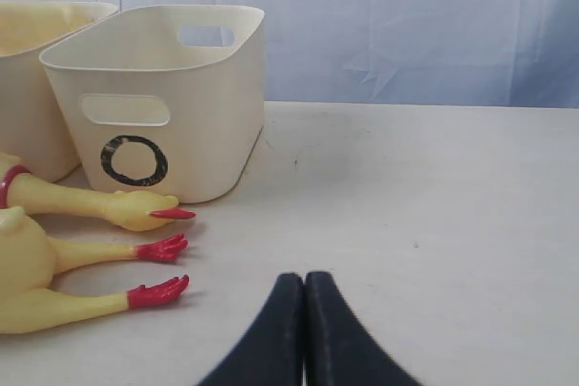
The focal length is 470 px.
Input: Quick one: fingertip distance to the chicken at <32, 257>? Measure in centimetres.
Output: 30.3
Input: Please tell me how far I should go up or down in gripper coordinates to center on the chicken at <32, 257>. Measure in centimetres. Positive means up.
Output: -10.3
